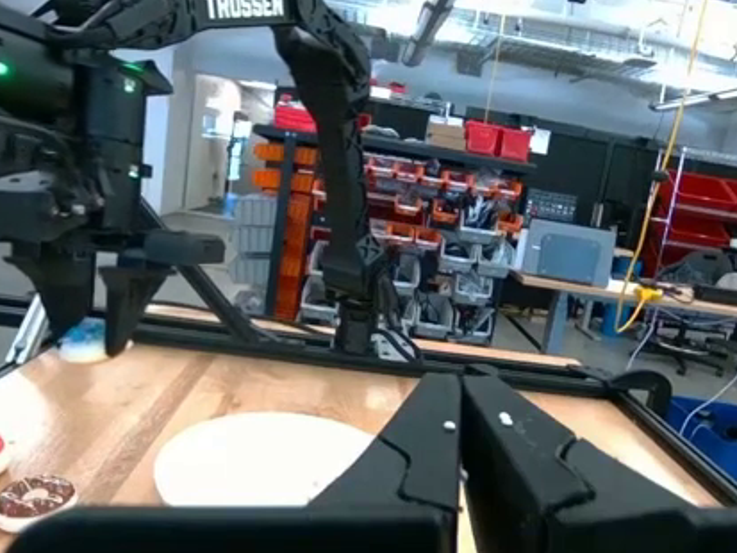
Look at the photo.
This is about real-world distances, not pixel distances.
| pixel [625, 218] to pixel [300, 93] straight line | 3.84 m |
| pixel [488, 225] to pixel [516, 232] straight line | 0.12 m |
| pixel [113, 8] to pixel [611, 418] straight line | 0.67 m |
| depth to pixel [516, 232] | 2.36 m |
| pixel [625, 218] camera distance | 3.97 m |
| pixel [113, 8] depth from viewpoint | 0.38 m |
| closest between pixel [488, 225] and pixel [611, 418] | pixel [611, 418] |
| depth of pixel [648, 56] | 4.64 m |
